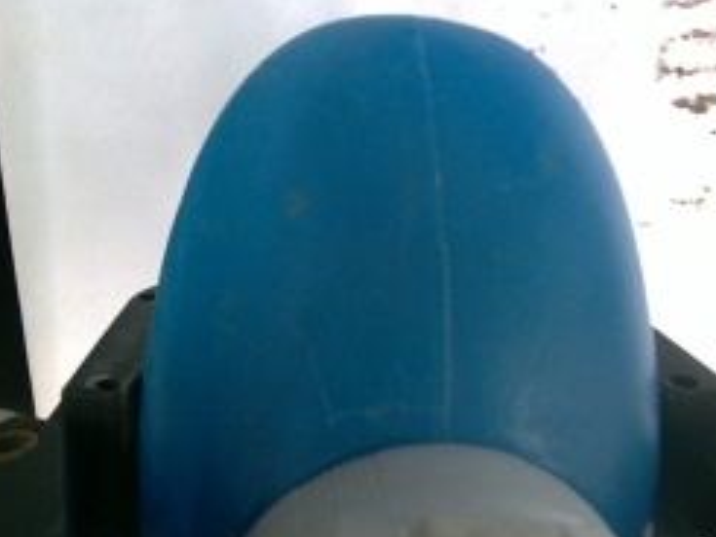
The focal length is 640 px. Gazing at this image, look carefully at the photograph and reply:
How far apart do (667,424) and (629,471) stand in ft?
0.034

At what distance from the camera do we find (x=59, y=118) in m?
0.206

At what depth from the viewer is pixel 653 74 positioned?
22.0cm

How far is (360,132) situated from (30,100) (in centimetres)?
17.2

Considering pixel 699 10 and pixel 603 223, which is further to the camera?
pixel 699 10

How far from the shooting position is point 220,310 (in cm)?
7.1

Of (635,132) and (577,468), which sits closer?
(577,468)

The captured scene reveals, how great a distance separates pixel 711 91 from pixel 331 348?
0.207 meters

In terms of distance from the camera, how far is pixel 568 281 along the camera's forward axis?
7.6 cm

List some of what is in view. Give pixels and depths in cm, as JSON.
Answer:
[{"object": "bottle", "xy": [404, 302], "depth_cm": 7.1}]

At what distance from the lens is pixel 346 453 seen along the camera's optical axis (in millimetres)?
65

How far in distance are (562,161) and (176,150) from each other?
159 mm

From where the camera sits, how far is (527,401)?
0.070m

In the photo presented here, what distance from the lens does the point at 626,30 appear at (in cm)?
21.6

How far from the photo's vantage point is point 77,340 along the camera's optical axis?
223mm

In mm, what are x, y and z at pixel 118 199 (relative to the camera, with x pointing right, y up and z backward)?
(-83, 24, -214)

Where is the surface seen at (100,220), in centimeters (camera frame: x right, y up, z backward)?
(-9.0, 1.7, -21.4)
